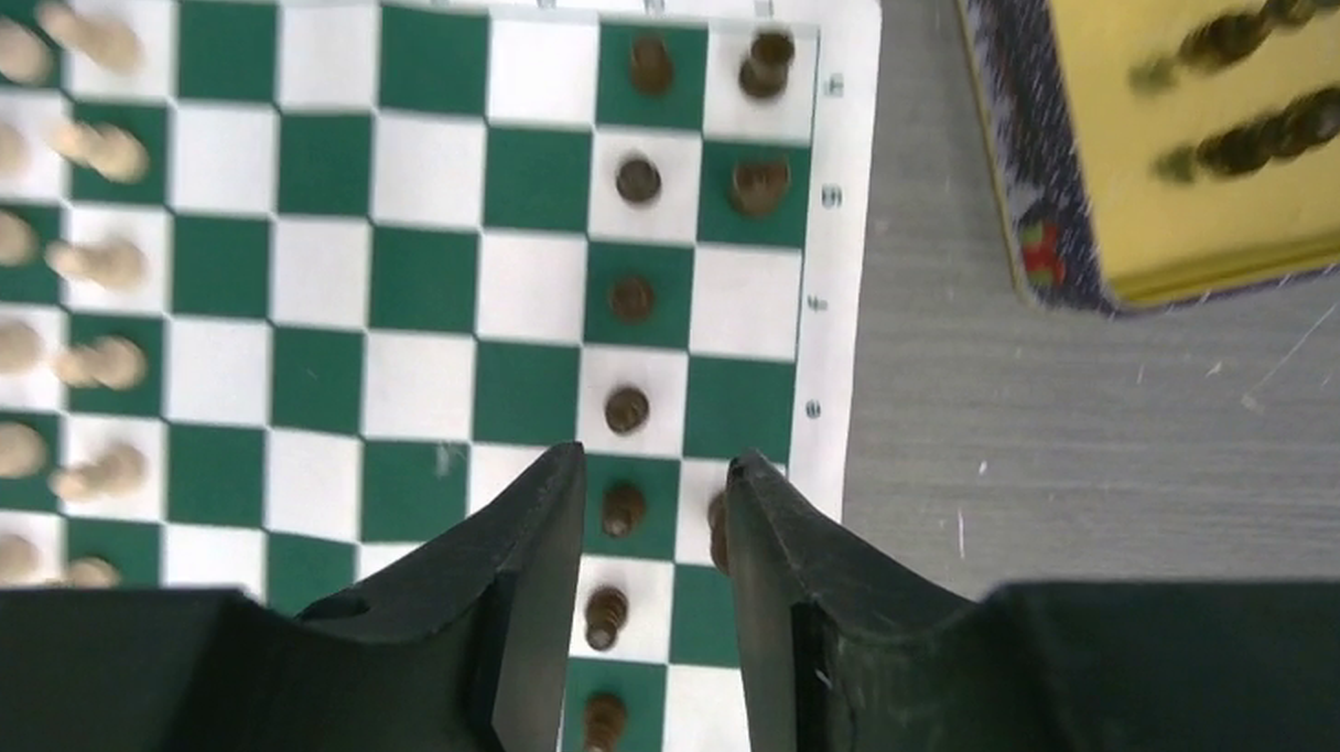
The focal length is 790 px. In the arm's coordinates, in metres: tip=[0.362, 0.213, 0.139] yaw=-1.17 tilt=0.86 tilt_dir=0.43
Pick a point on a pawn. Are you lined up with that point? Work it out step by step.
Pawn: pixel (107, 363)
Spot straight below the gripper: (665, 413)
Gap right in the picture ~ -0.189 m
Gap up in the picture ~ 0.017 m
Picture right, in the arm's axes = (cos(yaw), sin(yaw)) = (cos(-1.17), sin(-1.17)) = (0.390, -0.921)
Picture up, in the arm's axes = (-sin(yaw), cos(yaw)) = (0.921, 0.390)
Move = gap right * picture right + gap up * picture up = -0.189 * (0.390, -0.921) + 0.017 * (0.921, 0.390) = (-0.058, 0.181) m
New position = tip + move = (0.362, 0.213) + (-0.058, 0.181) = (0.304, 0.394) m
Distance to move = sqrt((-0.058)**2 + 0.181**2) = 0.190 m
Lined up (within 0.02 m)? 0.190 >= 0.02, so no
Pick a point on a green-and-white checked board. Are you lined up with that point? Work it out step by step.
Green-and-white checked board: pixel (381, 107)
Spot straight below the gripper: (665, 413)
Gap right in the picture ~ -0.098 m
Gap up in the picture ~ 0.105 m
Picture right, in the arm's axes = (cos(yaw), sin(yaw)) = (cos(-1.17), sin(-1.17)) = (0.390, -0.921)
Picture up, in the arm's axes = (-sin(yaw), cos(yaw)) = (0.921, 0.390)
Move = gap right * picture right + gap up * picture up = -0.098 * (0.390, -0.921) + 0.105 * (0.921, 0.390) = (0.058, 0.131) m
New position = tip + move = (0.362, 0.213) + (0.058, 0.131) = (0.420, 0.344) m
Distance to move = sqrt(0.058**2 + 0.131**2) = 0.143 m
Lined up (within 0.02 m)? 0.143 >= 0.02, so no
